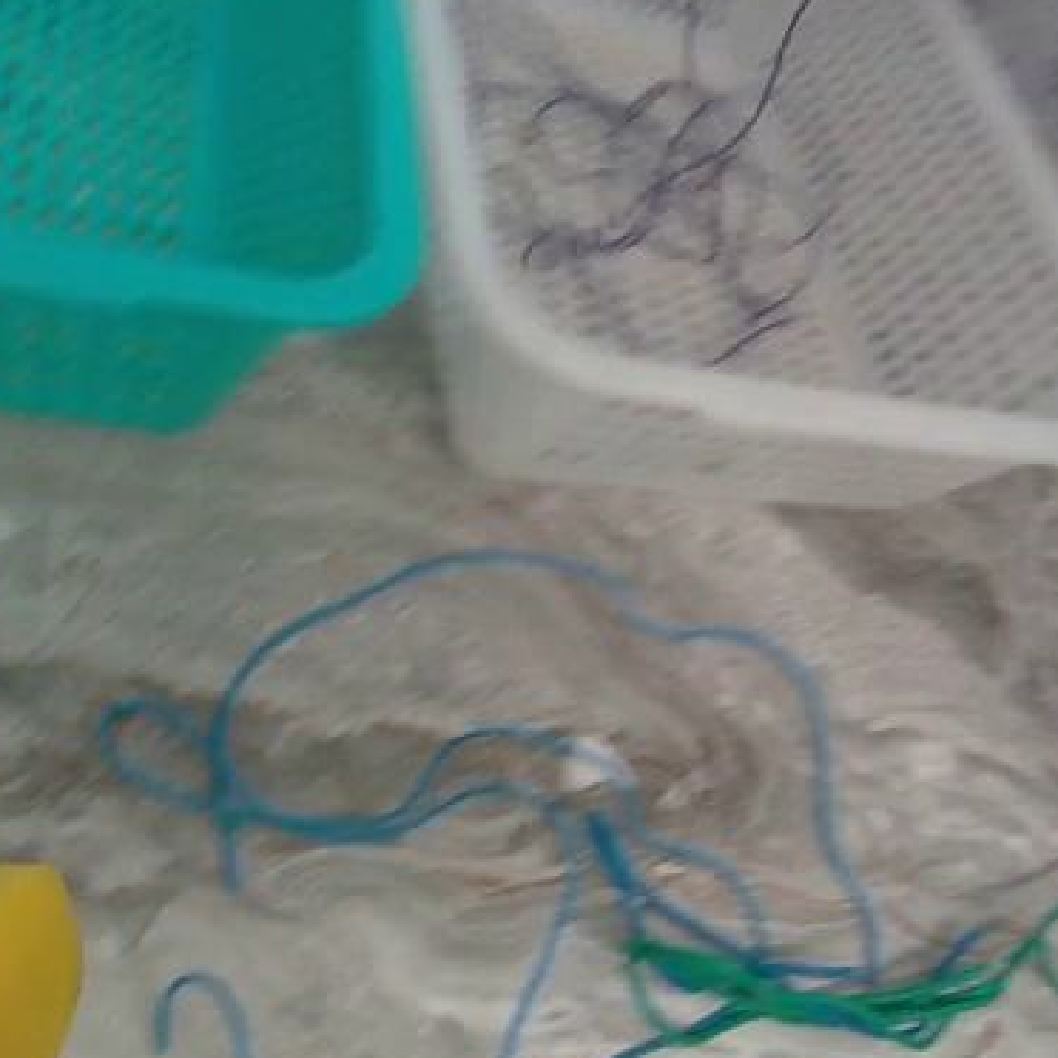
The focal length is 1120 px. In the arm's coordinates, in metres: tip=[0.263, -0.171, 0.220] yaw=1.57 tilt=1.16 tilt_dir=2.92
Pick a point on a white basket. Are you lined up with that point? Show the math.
White basket: pixel (829, 410)
Where the gripper would land if lowered straight down: below the image
Offset right in the image ≈ 0.103 m
Offset up in the image ≈ 0.175 m
Image right, in the arm's axes = (cos(yaw), sin(yaw)) = (cos(1.57), sin(1.57)) = (0.001, 1.000)
Image up, in the arm's axes = (-sin(yaw), cos(yaw)) = (-1.000, 0.001)
Move = offset right · image right + offset up · image up = 0.103 · (0.001, 1.000) + 0.175 · (-1.000, 0.001) = (-0.175, 0.103) m
Target = tip + move = (0.263, -0.171) + (-0.175, 0.103) = (0.088, -0.068) m
Distance to move = √((-0.175)² + 0.103²) = 0.203 m
Lined up (within 0.02 m)? 0.203 ≥ 0.02, so no
